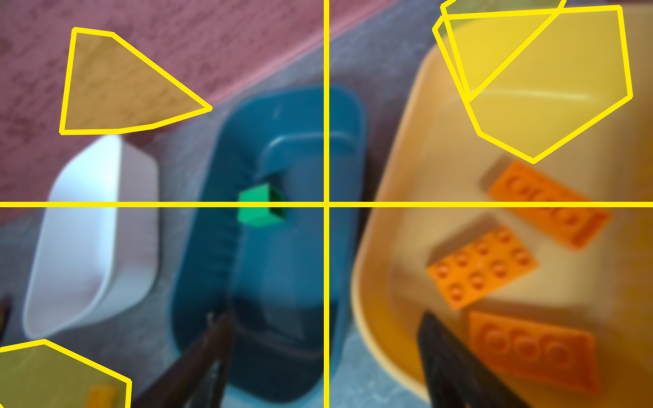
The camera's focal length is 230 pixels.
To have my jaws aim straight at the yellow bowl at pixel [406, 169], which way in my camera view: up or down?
up

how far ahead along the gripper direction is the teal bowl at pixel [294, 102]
around 19.4 centimeters

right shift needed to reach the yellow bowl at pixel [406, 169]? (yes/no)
yes

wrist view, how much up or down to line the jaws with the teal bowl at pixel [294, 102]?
6.3 centimeters up

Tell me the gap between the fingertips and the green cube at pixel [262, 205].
around 16.2 centimeters

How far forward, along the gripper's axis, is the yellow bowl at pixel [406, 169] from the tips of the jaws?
around 11.9 centimeters

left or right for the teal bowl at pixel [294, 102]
left

